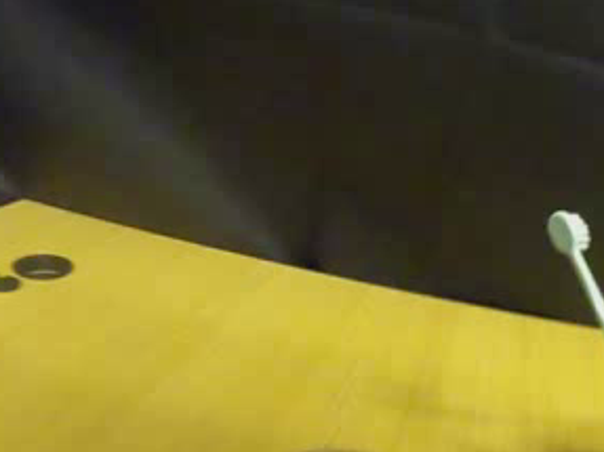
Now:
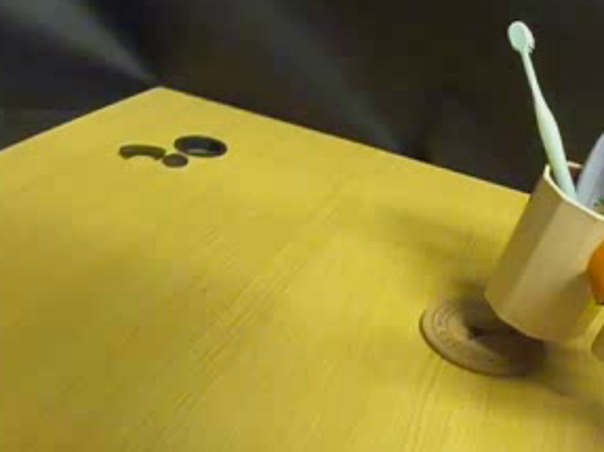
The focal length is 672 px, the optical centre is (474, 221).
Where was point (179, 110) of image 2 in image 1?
[37, 222]
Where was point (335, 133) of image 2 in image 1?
[213, 240]
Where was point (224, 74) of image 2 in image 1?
[88, 184]
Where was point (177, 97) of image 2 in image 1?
[37, 212]
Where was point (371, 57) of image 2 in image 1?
[234, 145]
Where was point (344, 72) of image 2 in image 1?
[207, 166]
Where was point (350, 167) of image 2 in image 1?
[221, 280]
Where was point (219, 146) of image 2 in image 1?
[66, 263]
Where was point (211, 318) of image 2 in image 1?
out of view
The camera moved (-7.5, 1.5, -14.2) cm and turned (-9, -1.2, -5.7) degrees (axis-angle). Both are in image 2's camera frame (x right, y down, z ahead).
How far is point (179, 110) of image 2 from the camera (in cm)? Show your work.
Same point in image 1: (37, 222)
Lens distortion: too large to triangulate
Depth ≈ 69.7 cm
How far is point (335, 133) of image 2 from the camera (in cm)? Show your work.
Same point in image 1: (213, 240)
Lens distortion: too large to triangulate
Depth ≈ 75.2 cm
